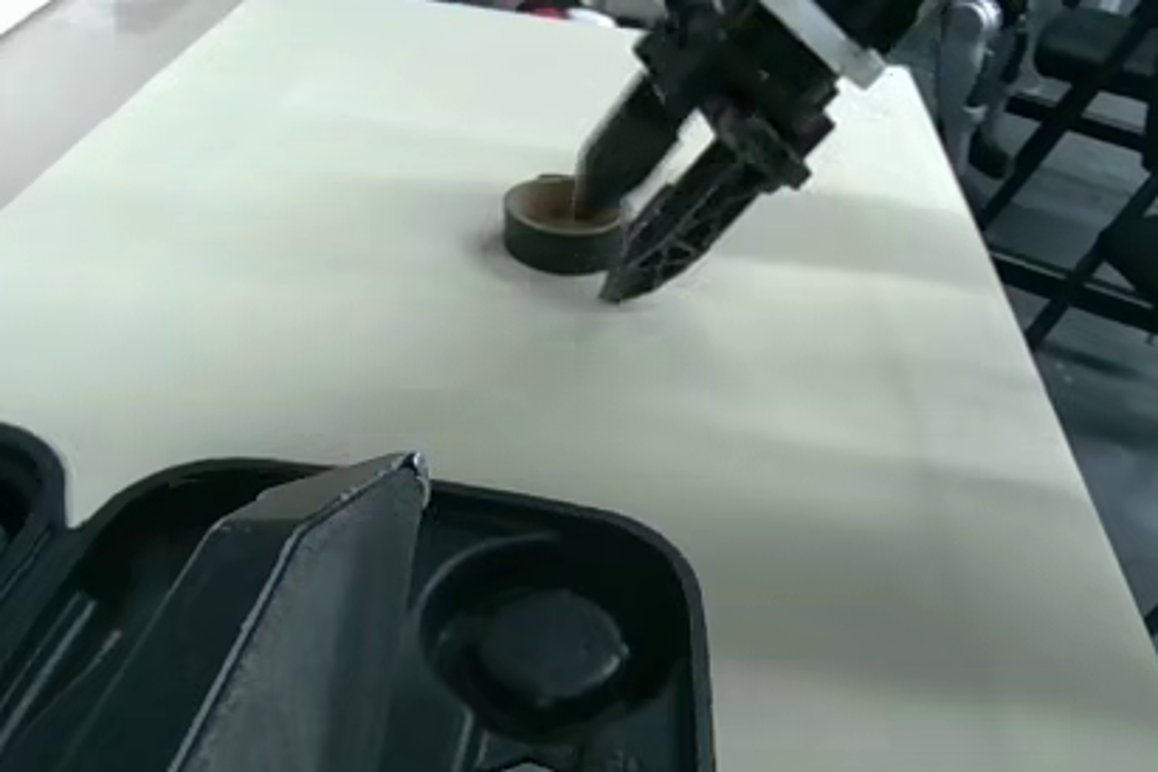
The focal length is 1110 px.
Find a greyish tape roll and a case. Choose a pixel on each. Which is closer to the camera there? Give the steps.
Greyish tape roll: at (545, 235), depth ≈ 40.2 cm
Case: at (254, 702), depth ≈ 6.5 cm
Comparison: 6.5 < 40.2
Closer: case
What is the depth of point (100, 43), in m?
0.52
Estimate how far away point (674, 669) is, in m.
0.24
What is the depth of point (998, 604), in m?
0.30
